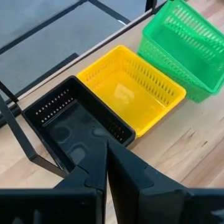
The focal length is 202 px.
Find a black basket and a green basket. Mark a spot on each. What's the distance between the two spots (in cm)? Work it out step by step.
Black basket: at (72, 121), depth: about 40.9 cm
Green basket: at (190, 37), depth: about 42.1 cm
Difference in the image plane: about 30.4 cm
Depth difference = 42.1 - 40.9 = 1.2 cm
Total distance = sqrt(difference in the image plane^2 + depth difference^2) = sqrt(30.4^2 + 1.2^2) = 30.4 cm
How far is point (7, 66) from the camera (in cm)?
175.2
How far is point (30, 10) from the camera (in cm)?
212.5
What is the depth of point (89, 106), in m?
0.395
